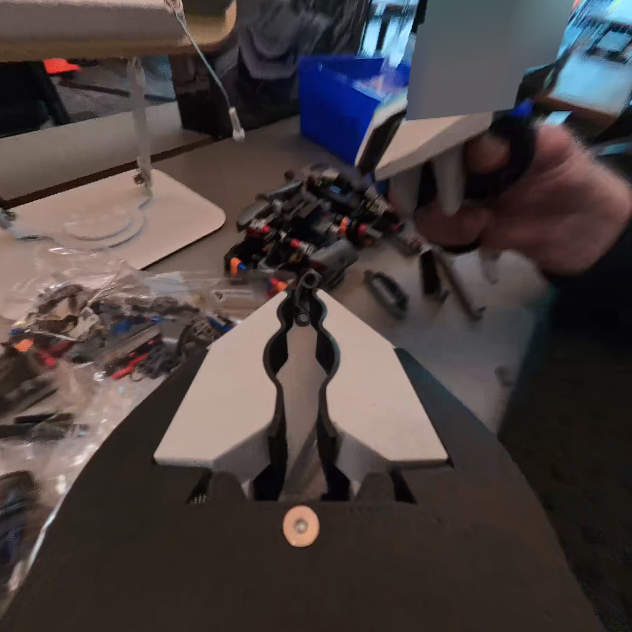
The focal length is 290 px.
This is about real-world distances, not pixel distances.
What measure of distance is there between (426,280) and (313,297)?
22.7 centimetres

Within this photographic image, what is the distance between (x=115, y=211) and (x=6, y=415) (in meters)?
0.222

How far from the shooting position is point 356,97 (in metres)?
0.404

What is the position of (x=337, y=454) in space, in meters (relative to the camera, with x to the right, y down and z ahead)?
(0.005, 0.034, 0.071)

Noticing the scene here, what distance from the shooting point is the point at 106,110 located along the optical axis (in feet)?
6.927

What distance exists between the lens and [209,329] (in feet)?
0.781

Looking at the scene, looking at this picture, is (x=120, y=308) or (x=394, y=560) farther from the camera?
(x=120, y=308)

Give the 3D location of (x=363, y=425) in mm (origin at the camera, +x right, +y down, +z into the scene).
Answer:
(11, 26, 70)

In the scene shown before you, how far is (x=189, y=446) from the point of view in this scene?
0.209 feet

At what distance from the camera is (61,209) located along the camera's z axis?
31.0 cm

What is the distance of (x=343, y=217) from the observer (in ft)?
1.113

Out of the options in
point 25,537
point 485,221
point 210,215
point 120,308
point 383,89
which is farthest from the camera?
point 383,89

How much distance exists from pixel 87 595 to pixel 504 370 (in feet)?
0.968

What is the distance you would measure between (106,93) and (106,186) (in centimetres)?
290.7

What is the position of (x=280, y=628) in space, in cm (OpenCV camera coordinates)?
(-0.5, 4.2, 3.8)

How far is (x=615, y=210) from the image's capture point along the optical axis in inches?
8.97

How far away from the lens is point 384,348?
96 mm

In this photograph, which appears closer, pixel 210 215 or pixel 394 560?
pixel 394 560

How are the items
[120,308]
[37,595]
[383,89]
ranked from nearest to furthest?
[37,595]
[120,308]
[383,89]

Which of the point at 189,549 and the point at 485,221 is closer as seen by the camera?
the point at 189,549

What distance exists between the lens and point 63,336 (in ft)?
0.714

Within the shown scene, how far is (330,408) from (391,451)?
0.057 feet

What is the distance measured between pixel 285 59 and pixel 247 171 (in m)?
0.237
